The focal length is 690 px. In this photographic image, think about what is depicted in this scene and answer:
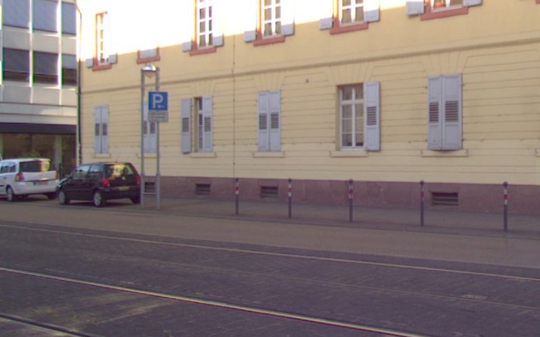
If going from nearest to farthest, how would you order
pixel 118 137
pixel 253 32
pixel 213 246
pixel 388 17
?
pixel 213 246
pixel 388 17
pixel 253 32
pixel 118 137

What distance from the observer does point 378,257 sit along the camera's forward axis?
381 inches

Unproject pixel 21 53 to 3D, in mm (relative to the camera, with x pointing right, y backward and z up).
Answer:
(-14813, -43932, 6775)

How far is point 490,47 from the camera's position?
57.0ft

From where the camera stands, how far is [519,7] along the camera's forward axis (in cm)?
1677

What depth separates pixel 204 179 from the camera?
85.5 ft

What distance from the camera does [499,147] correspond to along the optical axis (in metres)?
17.3

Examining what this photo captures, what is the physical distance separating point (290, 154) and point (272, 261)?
13.3 meters

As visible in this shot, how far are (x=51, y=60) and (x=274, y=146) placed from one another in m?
26.4

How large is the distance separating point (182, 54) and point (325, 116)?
7757mm

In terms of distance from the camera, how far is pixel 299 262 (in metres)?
9.41

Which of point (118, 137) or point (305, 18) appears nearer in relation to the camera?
point (305, 18)

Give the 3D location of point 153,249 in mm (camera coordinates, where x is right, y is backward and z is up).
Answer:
(-1795, -11214, -1243)

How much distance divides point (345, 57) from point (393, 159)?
3.53m

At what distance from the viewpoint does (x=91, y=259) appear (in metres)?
9.98

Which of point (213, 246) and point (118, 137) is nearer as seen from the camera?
point (213, 246)

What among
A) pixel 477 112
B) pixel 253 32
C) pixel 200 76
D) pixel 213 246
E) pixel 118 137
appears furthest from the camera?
pixel 118 137

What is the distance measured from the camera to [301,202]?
22334 mm

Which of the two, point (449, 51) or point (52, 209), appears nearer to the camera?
point (449, 51)

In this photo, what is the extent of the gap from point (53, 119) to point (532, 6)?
3504 cm

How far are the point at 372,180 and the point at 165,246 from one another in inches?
386

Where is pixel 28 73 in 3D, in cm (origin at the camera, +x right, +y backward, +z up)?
(-1446, -4408, 563)

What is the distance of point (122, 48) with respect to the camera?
1174 inches
